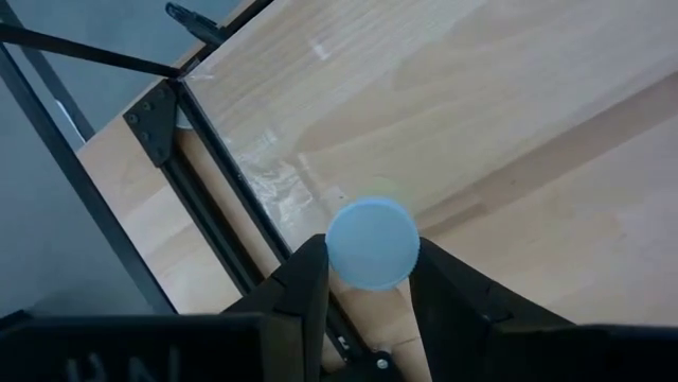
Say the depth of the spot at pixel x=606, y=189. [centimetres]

About 27.2cm

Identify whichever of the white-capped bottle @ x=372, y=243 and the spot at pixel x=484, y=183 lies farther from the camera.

The spot at pixel x=484, y=183

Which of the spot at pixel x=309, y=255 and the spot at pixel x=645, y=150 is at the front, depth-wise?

The spot at pixel x=309, y=255

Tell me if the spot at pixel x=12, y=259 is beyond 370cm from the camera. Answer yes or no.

No

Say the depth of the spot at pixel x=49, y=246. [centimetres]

About 147.7cm

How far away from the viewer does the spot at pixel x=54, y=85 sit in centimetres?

About 132.3cm

